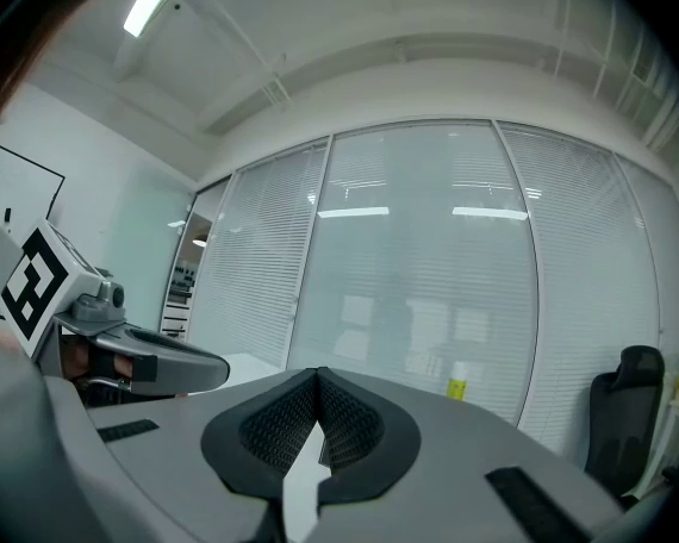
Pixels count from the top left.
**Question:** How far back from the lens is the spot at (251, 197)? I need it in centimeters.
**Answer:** 127.1

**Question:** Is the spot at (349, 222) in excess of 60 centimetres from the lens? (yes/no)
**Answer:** Yes.

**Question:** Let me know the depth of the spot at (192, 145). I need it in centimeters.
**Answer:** 170.2

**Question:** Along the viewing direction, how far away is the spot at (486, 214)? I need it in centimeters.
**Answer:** 66.3

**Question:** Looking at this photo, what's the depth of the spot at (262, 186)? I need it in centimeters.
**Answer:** 125.8

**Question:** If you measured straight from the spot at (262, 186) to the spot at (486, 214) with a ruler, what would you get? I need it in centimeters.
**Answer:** 143.0

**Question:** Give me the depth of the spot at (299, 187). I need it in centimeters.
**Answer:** 109.8

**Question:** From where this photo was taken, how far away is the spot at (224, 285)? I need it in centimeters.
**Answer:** 112.1

